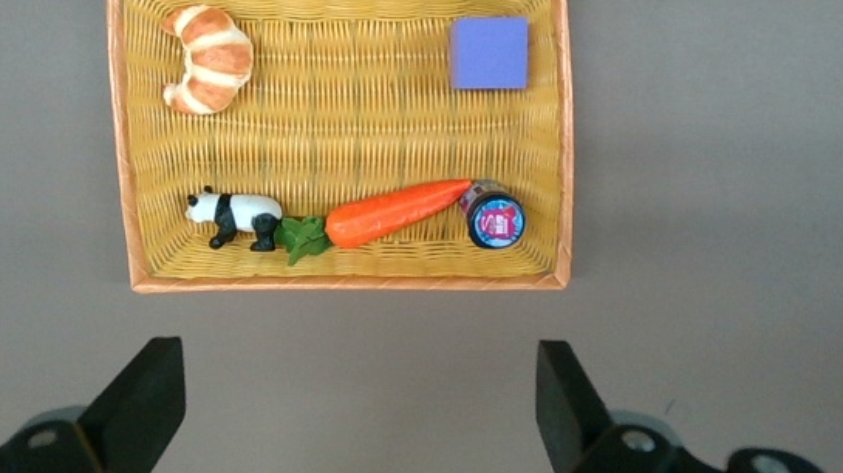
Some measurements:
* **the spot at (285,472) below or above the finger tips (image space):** Below
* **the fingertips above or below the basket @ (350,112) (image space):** Below
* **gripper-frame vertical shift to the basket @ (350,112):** 0.06 m up
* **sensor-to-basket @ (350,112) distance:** 0.58 m
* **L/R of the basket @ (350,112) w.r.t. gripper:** Left
